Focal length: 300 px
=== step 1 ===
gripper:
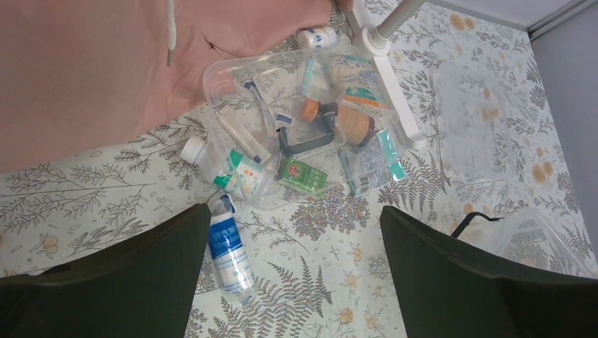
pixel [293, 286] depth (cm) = 36.2
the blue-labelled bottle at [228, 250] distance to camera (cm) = 31.1
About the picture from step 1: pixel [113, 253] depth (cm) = 8.5
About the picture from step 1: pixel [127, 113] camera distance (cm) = 25.1
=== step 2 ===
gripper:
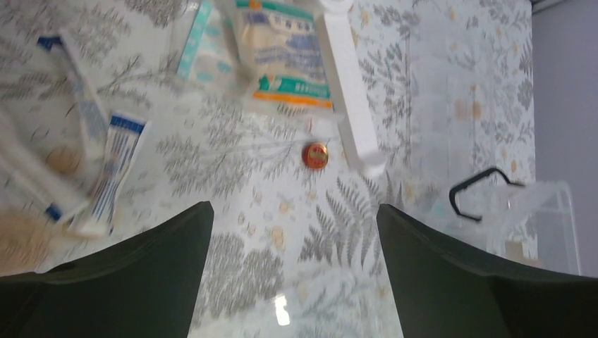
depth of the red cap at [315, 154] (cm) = 28.7
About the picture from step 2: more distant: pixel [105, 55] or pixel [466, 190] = pixel [466, 190]
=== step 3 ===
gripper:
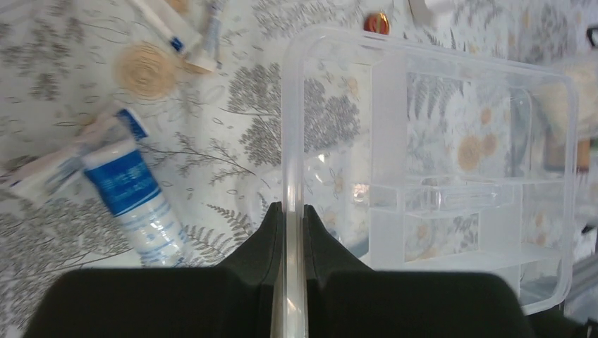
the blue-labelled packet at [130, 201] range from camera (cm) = 19.2
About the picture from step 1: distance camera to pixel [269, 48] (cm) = 39.3
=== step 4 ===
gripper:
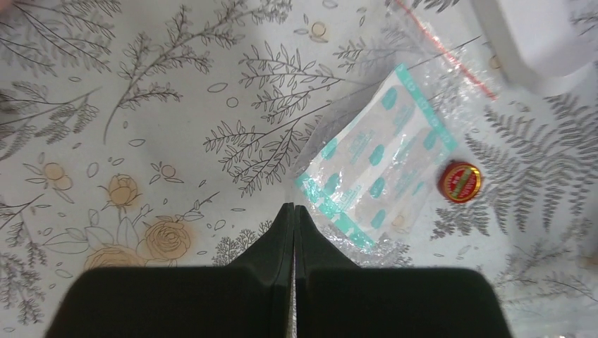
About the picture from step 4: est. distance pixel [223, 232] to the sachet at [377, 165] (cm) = 10.2
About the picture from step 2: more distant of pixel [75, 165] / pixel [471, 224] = pixel [471, 224]
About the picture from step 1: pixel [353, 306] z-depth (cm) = 38.5
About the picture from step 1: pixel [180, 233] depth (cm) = 11.2
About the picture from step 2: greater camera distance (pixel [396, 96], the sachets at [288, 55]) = pixel [396, 96]
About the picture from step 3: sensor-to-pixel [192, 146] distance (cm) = 23.7
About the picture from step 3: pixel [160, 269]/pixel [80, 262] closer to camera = pixel [160, 269]
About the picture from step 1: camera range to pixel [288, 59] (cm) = 43.7
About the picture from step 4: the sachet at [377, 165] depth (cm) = 18.0
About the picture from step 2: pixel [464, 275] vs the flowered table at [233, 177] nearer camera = pixel [464, 275]
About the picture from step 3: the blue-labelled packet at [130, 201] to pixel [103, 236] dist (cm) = 5.1
